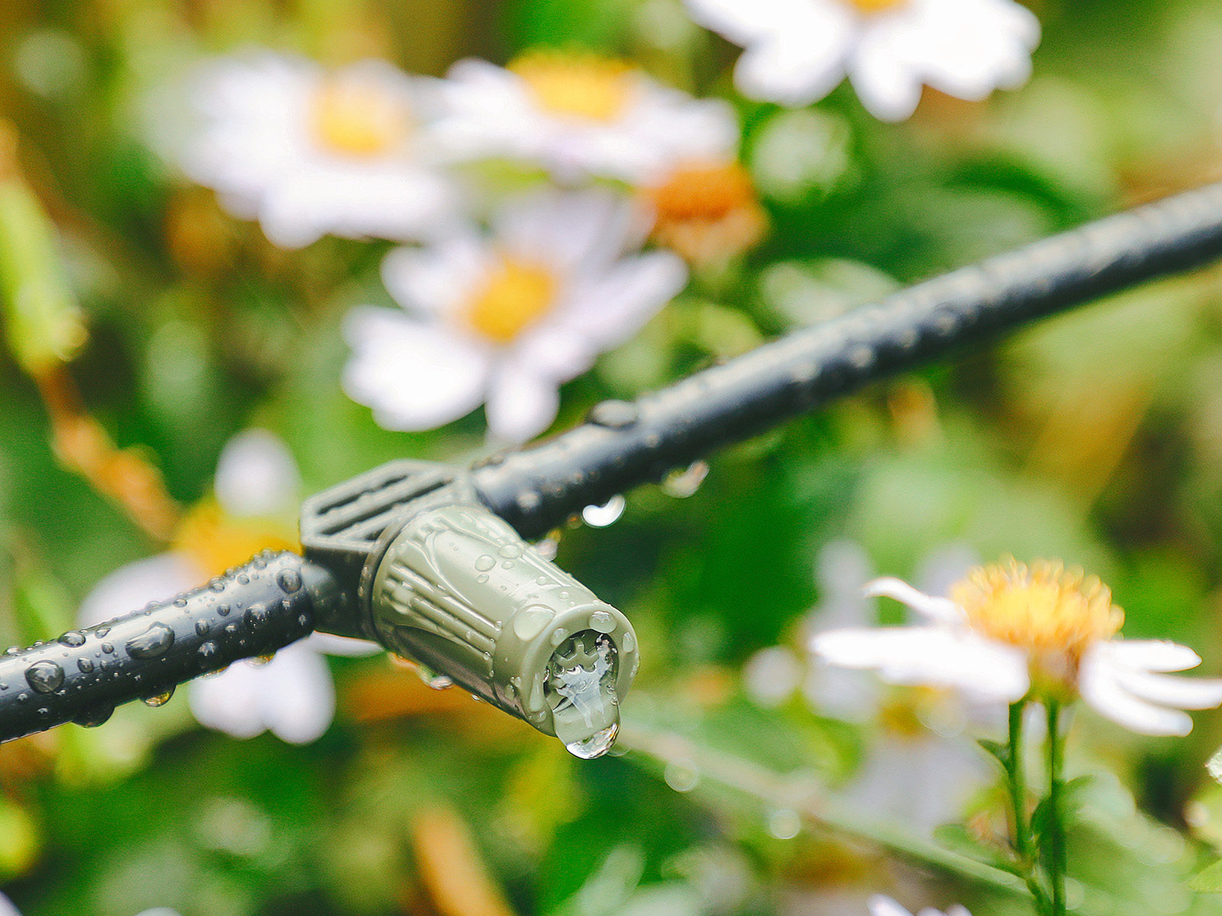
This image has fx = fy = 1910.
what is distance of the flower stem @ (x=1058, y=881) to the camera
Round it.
about 0.13m

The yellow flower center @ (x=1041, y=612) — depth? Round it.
about 0.13m

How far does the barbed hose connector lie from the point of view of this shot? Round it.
about 0.13m

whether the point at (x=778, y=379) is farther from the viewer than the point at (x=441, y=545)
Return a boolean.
true

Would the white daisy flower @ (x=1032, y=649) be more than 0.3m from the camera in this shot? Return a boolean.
false

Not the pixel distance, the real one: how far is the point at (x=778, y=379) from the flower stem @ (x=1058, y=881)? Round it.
about 0.05m

